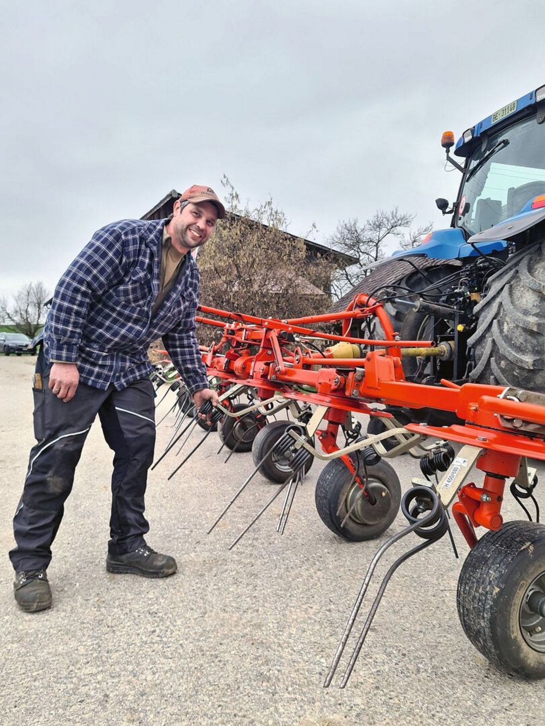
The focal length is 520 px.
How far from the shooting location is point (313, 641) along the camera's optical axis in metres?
1.66

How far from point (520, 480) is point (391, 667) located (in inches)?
27.8

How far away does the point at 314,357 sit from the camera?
10.0 ft

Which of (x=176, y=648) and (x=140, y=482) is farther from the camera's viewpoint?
(x=140, y=482)

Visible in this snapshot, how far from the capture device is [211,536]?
2512 millimetres

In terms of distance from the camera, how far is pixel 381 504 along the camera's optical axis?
2461 mm

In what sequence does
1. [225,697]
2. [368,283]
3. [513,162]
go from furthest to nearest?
[368,283]
[513,162]
[225,697]

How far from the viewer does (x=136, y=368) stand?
2219mm

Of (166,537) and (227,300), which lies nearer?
(166,537)

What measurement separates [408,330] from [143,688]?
3.18 meters

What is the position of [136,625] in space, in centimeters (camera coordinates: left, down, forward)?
(46, 88, 174)

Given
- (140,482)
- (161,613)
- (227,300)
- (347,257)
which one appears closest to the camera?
(161,613)

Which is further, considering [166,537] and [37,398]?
[166,537]

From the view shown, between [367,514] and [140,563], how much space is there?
1030 mm

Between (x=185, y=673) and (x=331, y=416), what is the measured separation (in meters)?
1.37

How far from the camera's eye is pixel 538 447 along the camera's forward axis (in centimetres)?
138

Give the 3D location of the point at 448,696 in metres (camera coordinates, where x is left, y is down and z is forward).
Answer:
(-0.48, 0.90, 1.41)

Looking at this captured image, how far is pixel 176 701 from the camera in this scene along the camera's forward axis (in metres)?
1.38

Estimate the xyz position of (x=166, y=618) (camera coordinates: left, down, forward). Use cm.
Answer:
(36, 88, 179)

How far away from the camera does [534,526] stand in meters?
1.53

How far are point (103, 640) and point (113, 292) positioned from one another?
4.05 feet

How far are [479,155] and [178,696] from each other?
14.1ft

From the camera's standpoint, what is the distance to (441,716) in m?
1.34
